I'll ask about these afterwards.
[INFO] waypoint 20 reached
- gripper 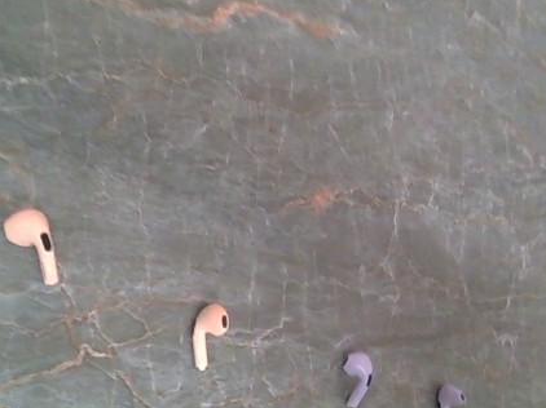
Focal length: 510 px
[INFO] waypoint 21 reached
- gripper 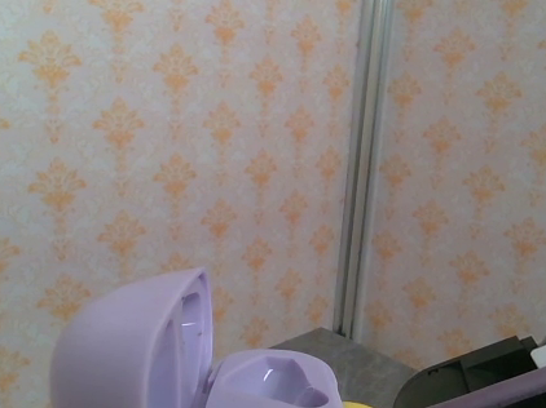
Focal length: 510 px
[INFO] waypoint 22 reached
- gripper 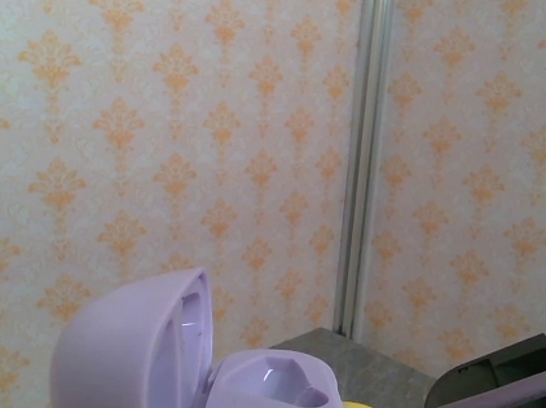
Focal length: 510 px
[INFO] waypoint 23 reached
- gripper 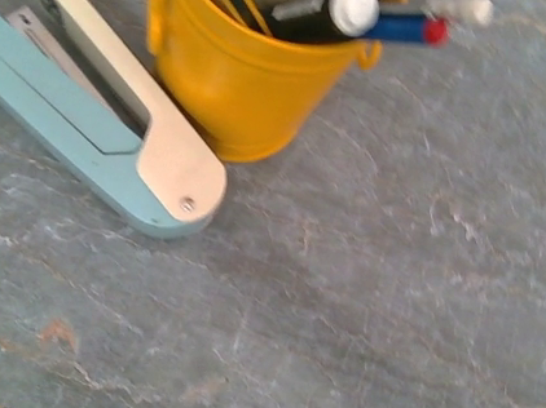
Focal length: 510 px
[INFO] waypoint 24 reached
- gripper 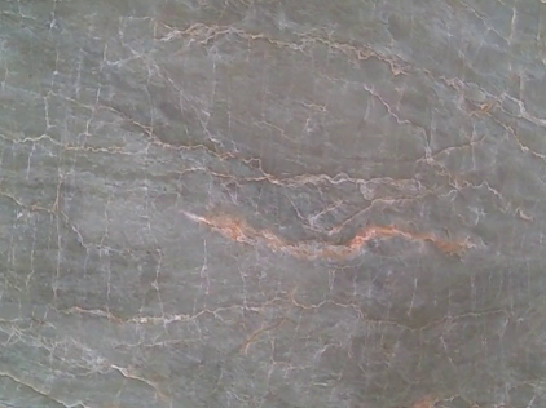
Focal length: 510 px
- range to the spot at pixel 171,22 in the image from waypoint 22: 22.9 inches
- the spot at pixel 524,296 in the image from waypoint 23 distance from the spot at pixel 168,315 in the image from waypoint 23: 8.8 inches
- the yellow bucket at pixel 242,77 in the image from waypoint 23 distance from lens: 8.2 inches
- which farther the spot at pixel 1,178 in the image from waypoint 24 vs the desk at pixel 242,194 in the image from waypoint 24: the desk at pixel 242,194 in the image from waypoint 24
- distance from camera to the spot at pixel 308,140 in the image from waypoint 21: 30.5 inches
